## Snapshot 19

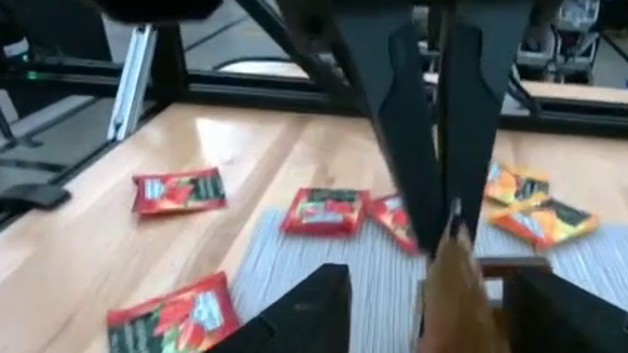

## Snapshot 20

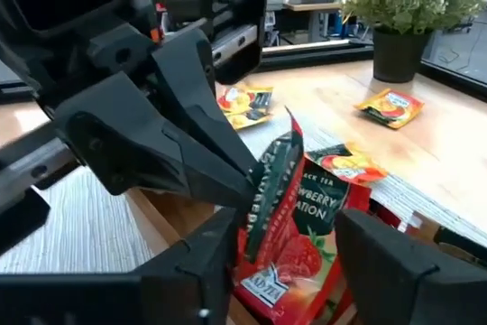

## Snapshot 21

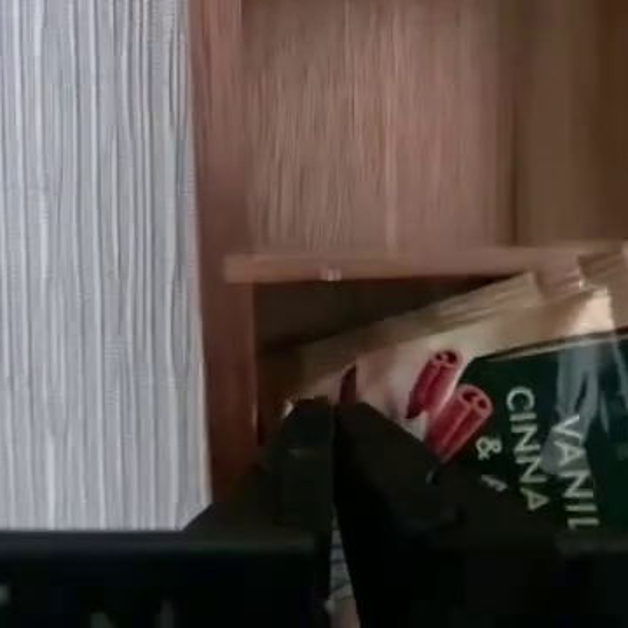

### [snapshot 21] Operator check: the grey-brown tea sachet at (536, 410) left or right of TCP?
The grey-brown tea sachet at (536, 410)? right.

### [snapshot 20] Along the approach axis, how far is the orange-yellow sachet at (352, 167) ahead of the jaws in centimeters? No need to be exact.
Something like 16 cm.

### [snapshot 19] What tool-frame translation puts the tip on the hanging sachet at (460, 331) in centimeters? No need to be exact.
Approximately 0 cm right, 0 cm down and 2 cm back.

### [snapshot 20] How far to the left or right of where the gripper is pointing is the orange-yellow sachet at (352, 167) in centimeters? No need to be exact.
8 cm right or so.

